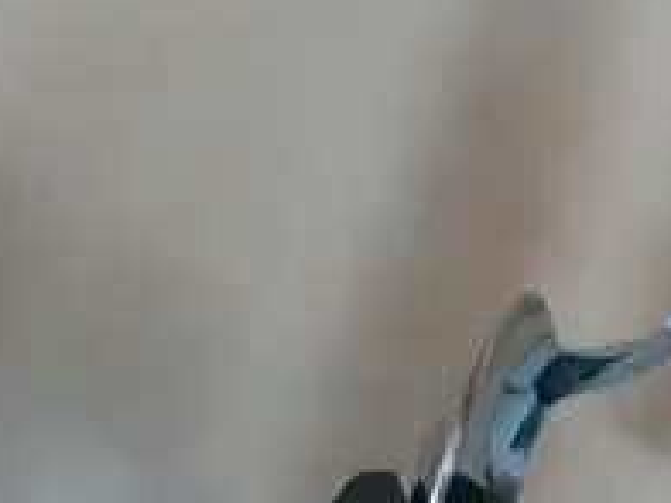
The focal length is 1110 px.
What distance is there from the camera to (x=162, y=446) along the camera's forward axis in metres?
0.241

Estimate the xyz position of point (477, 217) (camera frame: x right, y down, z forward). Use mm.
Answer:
(31, -7, 245)

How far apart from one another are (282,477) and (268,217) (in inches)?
2.25

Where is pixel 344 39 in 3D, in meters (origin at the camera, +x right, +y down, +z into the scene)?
(0.002, -0.046, 0.248)

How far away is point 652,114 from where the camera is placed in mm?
246

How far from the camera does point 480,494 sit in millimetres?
97

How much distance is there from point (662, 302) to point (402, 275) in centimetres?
5.7

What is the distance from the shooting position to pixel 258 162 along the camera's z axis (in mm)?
246

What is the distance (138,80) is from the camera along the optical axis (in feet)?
0.810

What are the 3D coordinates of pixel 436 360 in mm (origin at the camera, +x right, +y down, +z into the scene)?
(22, 24, 243)

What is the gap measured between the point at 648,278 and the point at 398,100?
2.64 inches

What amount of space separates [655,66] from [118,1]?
119 mm

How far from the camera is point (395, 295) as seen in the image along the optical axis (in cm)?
24.4

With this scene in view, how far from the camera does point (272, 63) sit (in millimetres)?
247

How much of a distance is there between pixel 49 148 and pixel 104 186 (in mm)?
15

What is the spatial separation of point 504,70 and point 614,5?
0.091 ft

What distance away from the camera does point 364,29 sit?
0.813 feet

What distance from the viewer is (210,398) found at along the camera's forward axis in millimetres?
242
